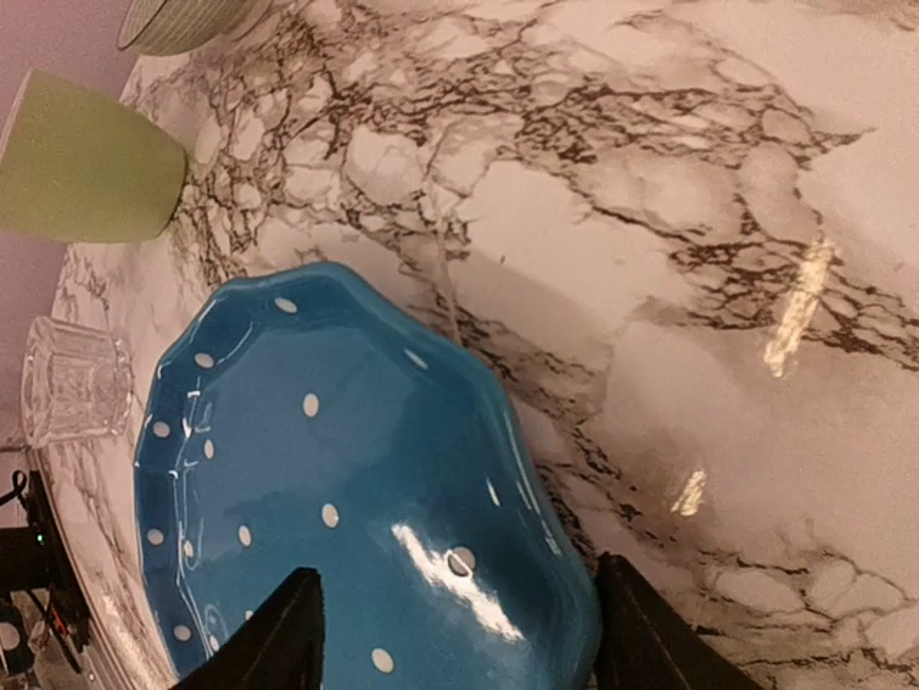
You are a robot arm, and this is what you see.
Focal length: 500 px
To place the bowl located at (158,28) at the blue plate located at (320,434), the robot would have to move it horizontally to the right in the image.
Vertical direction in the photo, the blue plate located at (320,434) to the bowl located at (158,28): up.
